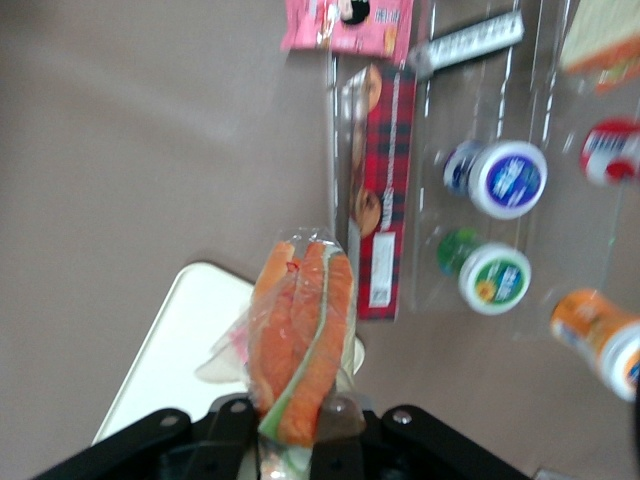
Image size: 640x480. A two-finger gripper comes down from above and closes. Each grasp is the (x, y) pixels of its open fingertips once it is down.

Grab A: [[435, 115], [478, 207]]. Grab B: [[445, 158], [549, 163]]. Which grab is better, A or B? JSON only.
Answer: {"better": "B", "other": "finger_hits_object"}

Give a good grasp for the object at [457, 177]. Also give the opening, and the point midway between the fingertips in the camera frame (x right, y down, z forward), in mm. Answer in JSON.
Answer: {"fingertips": [[478, 221], [513, 128]], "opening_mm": 80, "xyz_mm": [143, -54, 321]}

